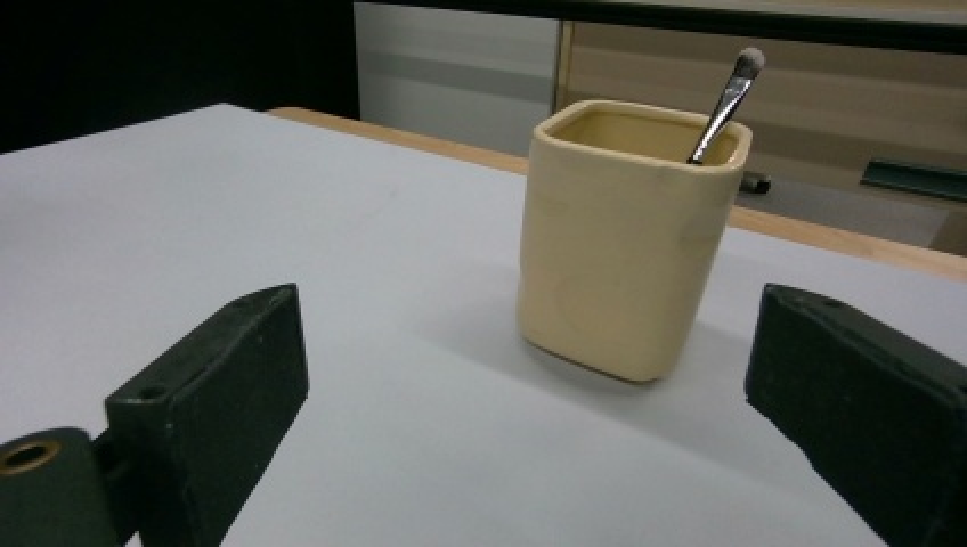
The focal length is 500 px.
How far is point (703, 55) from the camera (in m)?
1.232
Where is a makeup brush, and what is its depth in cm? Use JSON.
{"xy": [751, 62], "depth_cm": 21.5}
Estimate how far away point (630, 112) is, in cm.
24.4
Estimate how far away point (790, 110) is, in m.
1.192
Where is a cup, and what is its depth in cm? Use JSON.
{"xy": [626, 208], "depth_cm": 18.6}
